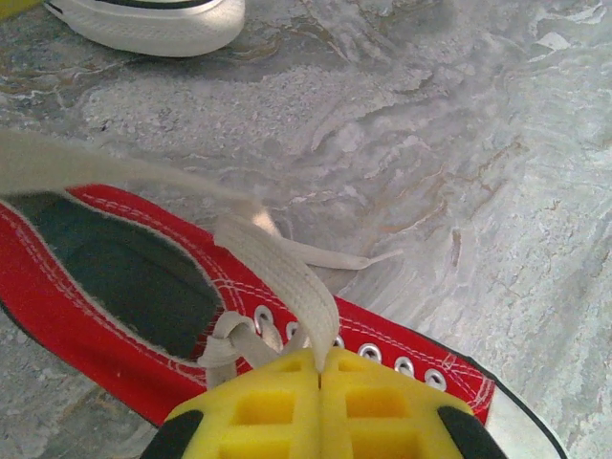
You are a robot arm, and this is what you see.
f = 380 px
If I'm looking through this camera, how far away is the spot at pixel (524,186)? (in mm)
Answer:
Roughly 254 mm from the viewpoint.
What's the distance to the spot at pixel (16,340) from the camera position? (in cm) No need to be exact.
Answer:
15 cm, roughly.
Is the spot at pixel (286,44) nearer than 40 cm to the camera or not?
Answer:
yep
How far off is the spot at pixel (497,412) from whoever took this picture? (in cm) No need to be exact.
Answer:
Somewhere near 15 cm.
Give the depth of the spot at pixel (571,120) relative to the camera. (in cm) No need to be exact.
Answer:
29 cm or so.
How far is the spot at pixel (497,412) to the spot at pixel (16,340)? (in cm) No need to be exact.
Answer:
Straight line: 20 cm.
